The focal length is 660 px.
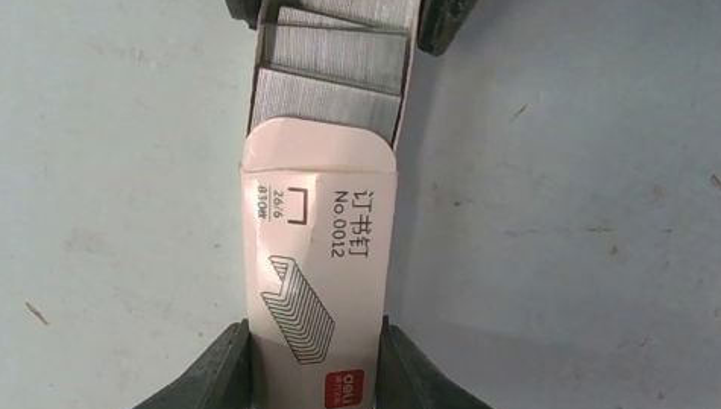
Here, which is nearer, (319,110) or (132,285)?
(319,110)

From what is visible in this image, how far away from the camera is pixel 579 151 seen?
5.66 inches

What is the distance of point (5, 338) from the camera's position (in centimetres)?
14.9

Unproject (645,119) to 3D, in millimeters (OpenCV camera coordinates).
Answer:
(59, -17, 143)

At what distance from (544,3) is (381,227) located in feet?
0.180

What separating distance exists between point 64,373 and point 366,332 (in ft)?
0.254

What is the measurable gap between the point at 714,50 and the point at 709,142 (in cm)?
1.9

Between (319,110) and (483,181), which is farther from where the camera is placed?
(483,181)

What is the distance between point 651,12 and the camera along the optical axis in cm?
13.7

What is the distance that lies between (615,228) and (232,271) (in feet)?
0.283

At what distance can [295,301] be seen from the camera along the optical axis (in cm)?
12.7

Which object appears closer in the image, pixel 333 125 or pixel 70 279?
pixel 333 125

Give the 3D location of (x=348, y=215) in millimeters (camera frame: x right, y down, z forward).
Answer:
(-3, 2, 124)

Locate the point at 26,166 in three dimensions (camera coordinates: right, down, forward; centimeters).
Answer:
(-7.2, -0.8, 13.8)

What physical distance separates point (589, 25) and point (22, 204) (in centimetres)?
12.5

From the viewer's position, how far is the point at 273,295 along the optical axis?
0.128m

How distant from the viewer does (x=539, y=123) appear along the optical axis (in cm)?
14.2

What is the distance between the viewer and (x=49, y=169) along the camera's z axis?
0.454 feet

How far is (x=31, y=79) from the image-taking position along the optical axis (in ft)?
0.437

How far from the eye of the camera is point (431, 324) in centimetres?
15.3
